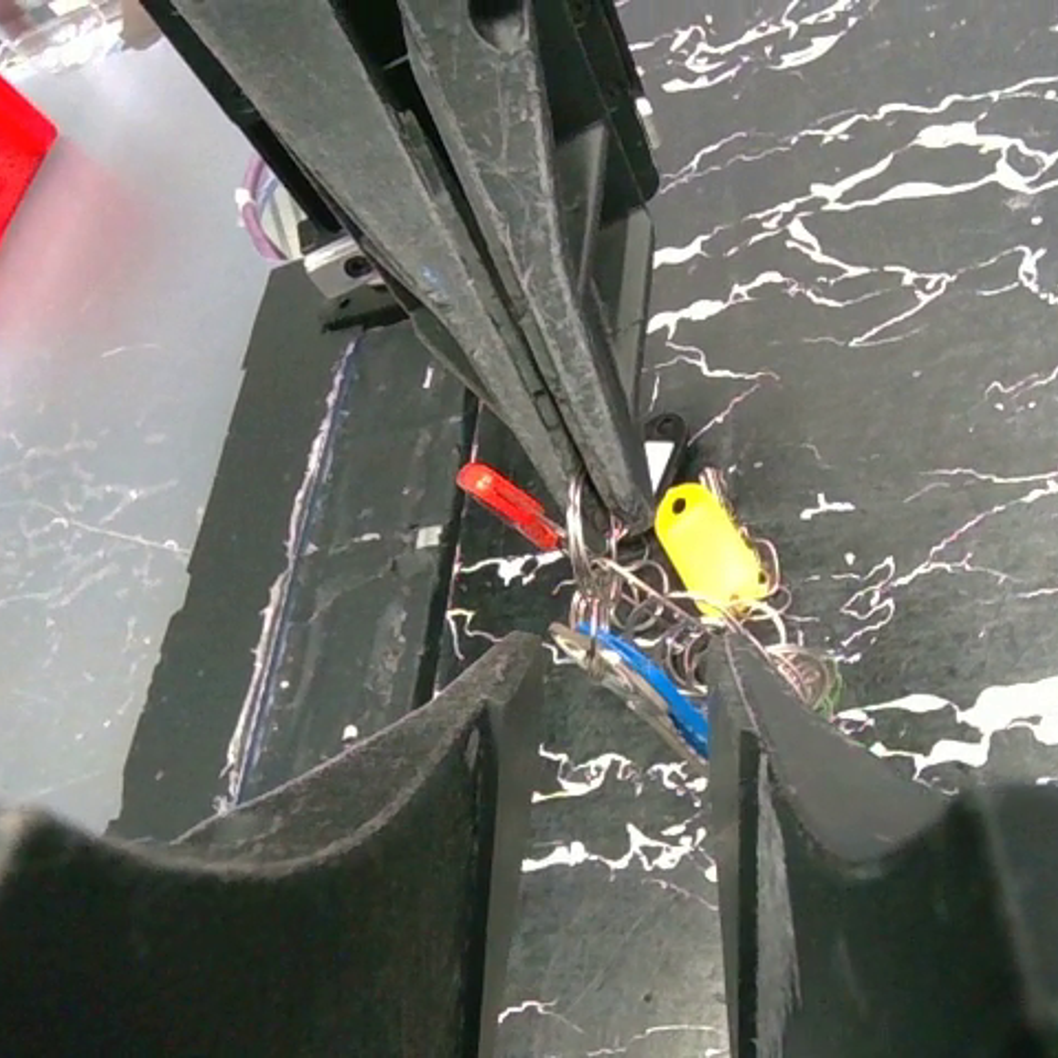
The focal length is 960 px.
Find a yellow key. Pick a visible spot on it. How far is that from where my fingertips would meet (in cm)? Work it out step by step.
Where the fingertips would meet: at (618, 652), depth ≈ 14.9 cm
Yellow key: at (704, 541), depth ≈ 28.4 cm
Ahead = object depth - fingertip depth = 28.4 - 14.9 = 13.5 cm
Right of the fingertips ≈ 1.8 cm
Down from the fingertips ≈ -1.7 cm
Distance = √(ahead² + right² + down²) = √(13.5² + 1.8² + (-1.7)²) = 13.7 cm
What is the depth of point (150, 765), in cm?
34.0
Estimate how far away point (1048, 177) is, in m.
0.325
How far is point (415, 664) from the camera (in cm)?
32.4
